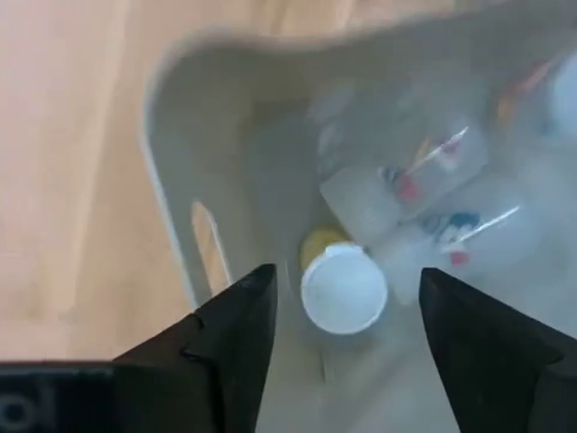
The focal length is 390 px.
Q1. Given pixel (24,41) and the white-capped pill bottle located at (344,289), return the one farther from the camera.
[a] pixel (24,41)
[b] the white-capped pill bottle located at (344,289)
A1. a

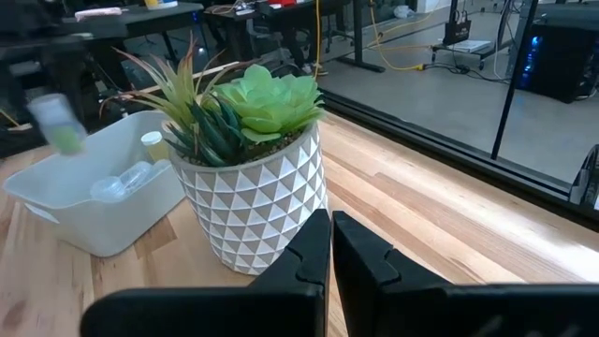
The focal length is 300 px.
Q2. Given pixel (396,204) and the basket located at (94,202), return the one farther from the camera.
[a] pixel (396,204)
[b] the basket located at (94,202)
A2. a

